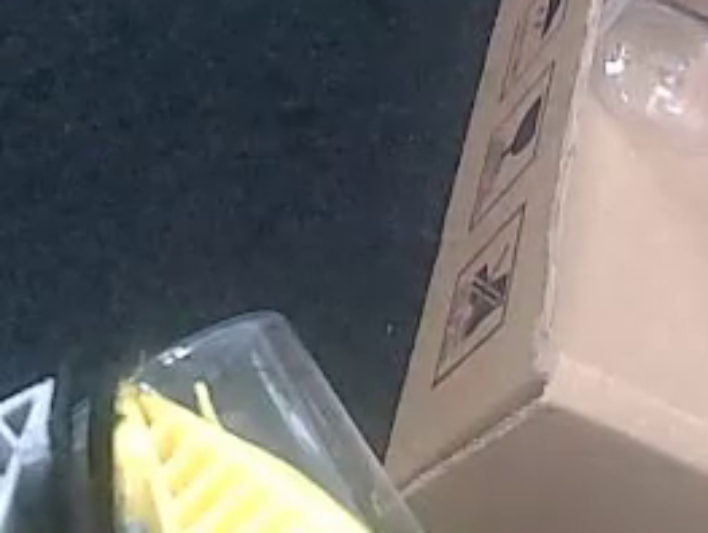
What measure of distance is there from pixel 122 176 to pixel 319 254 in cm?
3.9

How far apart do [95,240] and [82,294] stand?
11 millimetres

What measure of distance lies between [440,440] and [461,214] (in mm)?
63

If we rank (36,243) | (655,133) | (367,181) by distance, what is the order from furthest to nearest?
(655,133) > (367,181) > (36,243)

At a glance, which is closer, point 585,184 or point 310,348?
point 310,348

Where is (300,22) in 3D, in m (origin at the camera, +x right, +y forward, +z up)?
(-0.011, 0.255, 0.051)

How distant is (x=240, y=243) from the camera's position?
22.0 cm

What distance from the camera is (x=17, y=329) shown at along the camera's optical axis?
0.634 ft

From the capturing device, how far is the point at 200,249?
0.216 m

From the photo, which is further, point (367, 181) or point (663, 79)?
point (663, 79)

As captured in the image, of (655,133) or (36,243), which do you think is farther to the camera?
(655,133)

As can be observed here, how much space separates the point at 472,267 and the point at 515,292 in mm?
29

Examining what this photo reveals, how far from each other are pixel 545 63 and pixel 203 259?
0.072 metres

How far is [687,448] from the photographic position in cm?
15.9

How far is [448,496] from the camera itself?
18.2 centimetres

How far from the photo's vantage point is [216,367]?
0.157 m

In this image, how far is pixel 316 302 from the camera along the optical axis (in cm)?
22.0

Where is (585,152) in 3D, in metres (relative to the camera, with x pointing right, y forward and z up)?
(0.049, 0.268, 0.024)

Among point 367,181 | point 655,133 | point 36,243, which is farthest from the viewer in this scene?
point 655,133

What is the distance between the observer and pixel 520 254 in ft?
0.622

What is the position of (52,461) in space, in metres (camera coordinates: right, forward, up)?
(-0.030, 0.121, -0.020)

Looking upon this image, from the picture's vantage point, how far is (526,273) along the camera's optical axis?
0.182 metres

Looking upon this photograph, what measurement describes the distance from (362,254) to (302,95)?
37 mm
